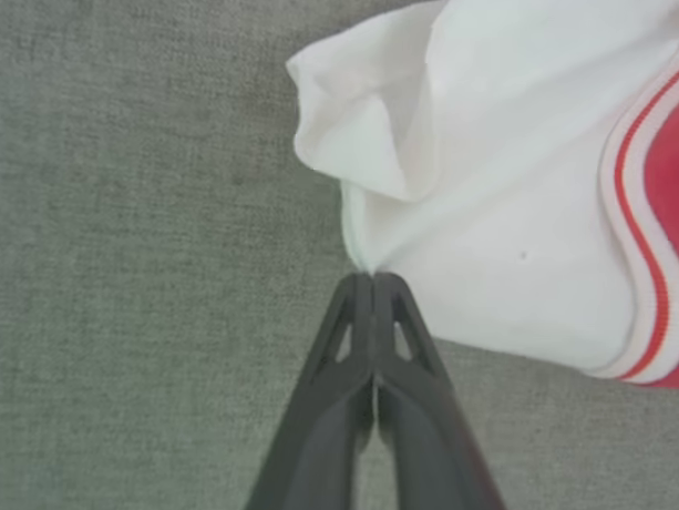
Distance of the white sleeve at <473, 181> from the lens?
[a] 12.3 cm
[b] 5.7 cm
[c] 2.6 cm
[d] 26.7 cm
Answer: a
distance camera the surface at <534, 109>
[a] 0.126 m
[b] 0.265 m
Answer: a
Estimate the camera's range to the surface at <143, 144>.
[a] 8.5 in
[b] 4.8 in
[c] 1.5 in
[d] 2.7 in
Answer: b
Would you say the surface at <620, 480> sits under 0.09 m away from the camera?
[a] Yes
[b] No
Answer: b
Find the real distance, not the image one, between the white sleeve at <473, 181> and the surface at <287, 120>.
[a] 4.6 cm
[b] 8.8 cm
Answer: a
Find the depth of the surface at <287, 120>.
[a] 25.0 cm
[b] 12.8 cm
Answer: b
